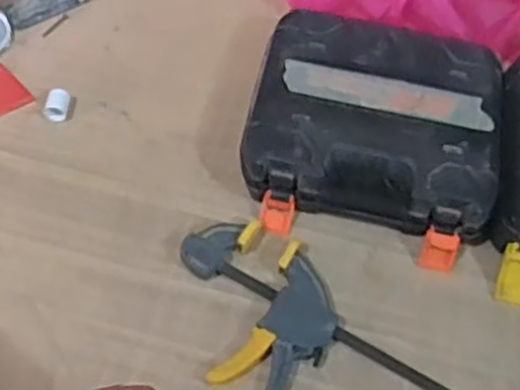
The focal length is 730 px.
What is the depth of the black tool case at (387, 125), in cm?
90.3
